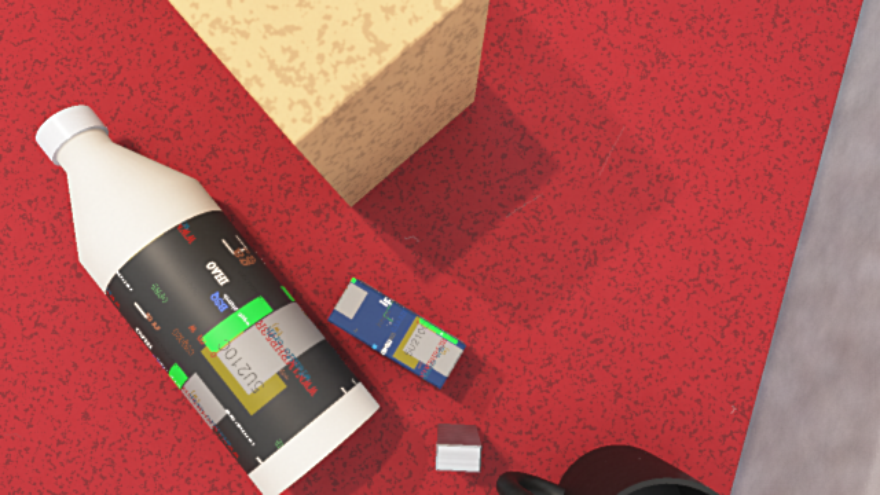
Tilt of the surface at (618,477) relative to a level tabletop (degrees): 89°
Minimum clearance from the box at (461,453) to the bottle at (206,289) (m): 0.030 meters
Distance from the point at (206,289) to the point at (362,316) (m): 0.072 meters
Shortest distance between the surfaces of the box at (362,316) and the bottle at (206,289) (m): 0.007 meters
